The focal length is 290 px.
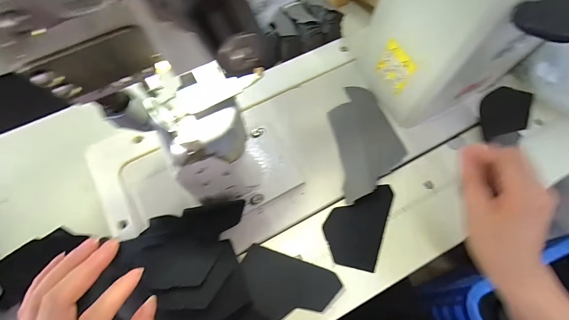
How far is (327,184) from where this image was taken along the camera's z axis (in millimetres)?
383

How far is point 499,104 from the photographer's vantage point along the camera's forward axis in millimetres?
390

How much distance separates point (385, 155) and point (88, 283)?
34.9 cm

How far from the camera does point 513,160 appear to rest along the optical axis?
26.2 cm

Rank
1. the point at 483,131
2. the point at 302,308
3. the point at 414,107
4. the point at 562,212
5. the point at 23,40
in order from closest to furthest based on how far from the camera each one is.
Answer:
1. the point at 23,40
2. the point at 302,308
3. the point at 414,107
4. the point at 483,131
5. the point at 562,212

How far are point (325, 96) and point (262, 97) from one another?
0.305ft

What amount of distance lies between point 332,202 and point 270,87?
7.50 inches

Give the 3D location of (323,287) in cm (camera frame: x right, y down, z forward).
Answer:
(4.4, 14.6, 33.1)

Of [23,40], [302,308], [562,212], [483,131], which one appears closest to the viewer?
[23,40]

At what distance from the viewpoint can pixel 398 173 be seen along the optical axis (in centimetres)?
39.2

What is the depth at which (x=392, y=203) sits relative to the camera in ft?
1.228

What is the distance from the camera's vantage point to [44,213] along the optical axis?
0.423 metres

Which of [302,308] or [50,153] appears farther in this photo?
[50,153]

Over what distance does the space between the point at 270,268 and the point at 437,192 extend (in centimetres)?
23.3

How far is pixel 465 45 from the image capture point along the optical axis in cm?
27.1

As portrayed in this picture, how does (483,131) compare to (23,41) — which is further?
(483,131)

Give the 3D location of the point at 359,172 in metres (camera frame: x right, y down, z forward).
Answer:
(0.098, 0.017, 0.378)

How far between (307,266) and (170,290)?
152mm

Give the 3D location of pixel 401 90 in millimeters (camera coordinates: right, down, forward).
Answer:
(151, -91, 375)

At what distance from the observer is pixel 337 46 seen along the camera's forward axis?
1.546 ft

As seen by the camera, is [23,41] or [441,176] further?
[441,176]

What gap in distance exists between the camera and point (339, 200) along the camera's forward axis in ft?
1.225

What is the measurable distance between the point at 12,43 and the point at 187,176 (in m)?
0.160
